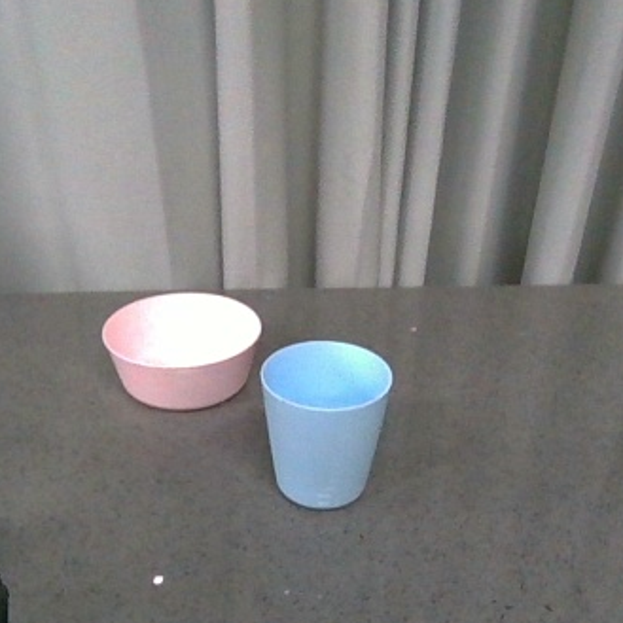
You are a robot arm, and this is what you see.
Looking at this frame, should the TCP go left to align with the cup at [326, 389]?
No
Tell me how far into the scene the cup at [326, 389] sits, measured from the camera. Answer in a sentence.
The z-distance from the camera to the cup at [326, 389] is 484mm.
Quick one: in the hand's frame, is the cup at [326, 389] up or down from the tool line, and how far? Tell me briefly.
Go 157mm down.
